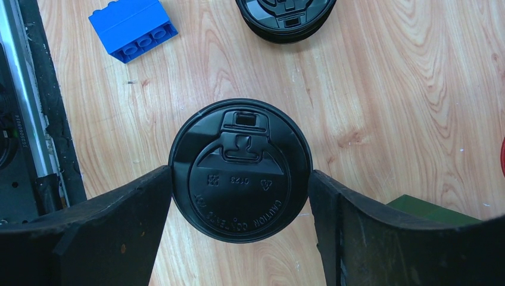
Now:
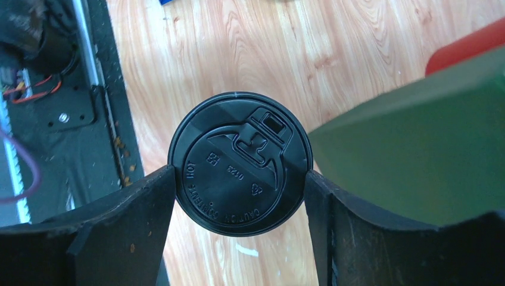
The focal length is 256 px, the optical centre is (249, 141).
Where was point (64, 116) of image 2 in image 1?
[2, 221]
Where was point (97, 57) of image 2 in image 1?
[48, 132]
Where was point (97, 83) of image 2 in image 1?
[45, 172]
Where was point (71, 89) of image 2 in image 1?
[9, 187]
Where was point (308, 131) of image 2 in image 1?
hidden
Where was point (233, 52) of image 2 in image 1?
hidden
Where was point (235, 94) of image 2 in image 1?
moved
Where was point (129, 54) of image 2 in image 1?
[85, 134]
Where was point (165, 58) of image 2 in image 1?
[132, 138]
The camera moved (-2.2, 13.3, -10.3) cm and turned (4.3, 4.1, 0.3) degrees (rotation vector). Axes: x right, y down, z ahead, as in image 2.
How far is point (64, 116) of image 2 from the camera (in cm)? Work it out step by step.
In image 1: (2, 221)
Lens distortion: small
Without the rotation = (2, 221) rotated by (-4.3, -4.1, -0.3) degrees = (-44, 251)
Disparity in y = 251 - 116 = 135 px
Pixels from centre = 251 - 141 = 110 px
Depth = (focal length × move down - pixels from centre × move ahead) / disparity = (256 × 13.3 - 110 × (-10.3)) / 135 = (3404.8 - (-1133)) / 135 = 4537.8 / 135 = 33.6 cm
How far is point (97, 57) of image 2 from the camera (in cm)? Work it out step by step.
In image 1: (48, 132)
Lens distortion: small
Without the rotation = (48, 132) rotated by (-4.3, -4.1, -0.3) degrees = (16, 152)
Disparity in y = 152 - 57 = 95 px
Pixels from centre = 152 - 141 = 11 px
Depth = (focal length × move down - pixels from centre × move ahead) / disparity = (256 × 13.3 - 11 × (-10.3)) / 95 = (3404.8 - (-113.3)) / 95 = 3518.1 / 95 = 37.0 cm
